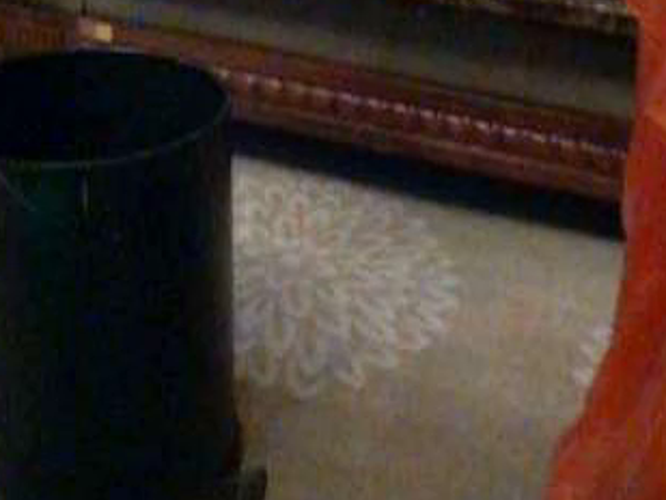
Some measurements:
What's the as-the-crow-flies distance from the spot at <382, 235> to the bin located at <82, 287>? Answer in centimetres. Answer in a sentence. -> The straight-line distance between the spot at <382, 235> and the bin located at <82, 287> is 55.8 centimetres.
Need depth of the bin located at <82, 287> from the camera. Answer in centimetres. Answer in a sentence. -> In this image, the depth of the bin located at <82, 287> is roughly 49.2 centimetres.
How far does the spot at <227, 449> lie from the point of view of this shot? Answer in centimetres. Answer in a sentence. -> Measured from the camera, the spot at <227, 449> is 62.5 centimetres away.
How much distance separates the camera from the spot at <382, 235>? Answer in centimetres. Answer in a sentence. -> The camera is separated from the spot at <382, 235> by 99.5 centimetres.
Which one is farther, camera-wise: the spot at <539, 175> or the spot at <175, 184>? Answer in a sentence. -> Of the pair the spot at <539, 175> and the spot at <175, 184>, the one farther out is the spot at <539, 175>.
